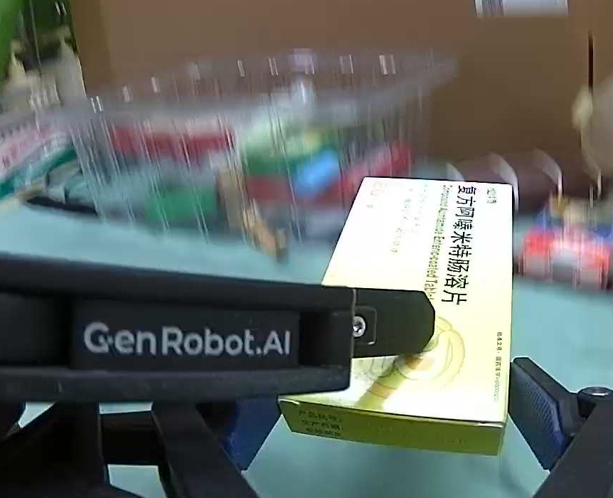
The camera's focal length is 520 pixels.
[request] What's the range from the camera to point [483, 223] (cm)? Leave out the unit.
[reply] 17.3
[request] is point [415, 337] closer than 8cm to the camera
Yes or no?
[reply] No
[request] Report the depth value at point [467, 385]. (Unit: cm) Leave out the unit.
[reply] 12.6
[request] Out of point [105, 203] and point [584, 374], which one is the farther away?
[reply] point [105, 203]
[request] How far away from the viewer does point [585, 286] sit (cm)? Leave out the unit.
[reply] 29.4
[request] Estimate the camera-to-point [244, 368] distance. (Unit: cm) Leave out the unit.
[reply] 7.5
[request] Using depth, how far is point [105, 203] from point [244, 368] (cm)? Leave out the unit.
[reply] 42.0
